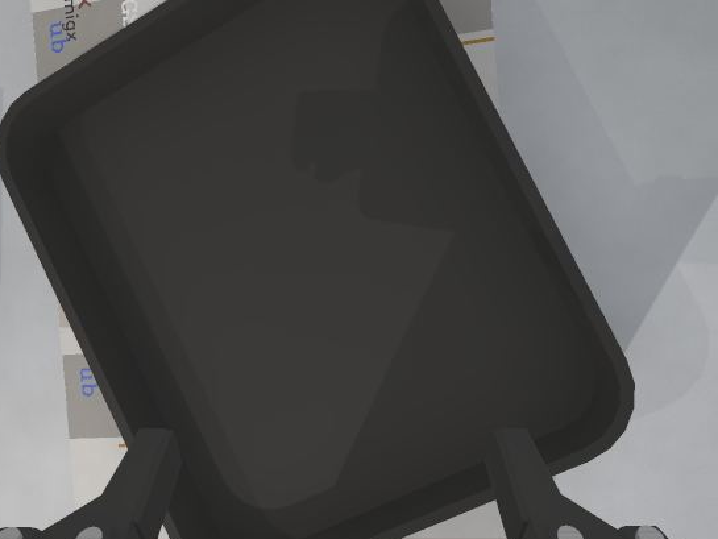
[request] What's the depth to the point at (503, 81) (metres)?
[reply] 0.198
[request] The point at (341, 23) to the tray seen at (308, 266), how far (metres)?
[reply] 0.103
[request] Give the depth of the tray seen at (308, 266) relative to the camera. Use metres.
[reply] 0.204
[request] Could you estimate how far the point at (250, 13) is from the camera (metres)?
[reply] 0.208
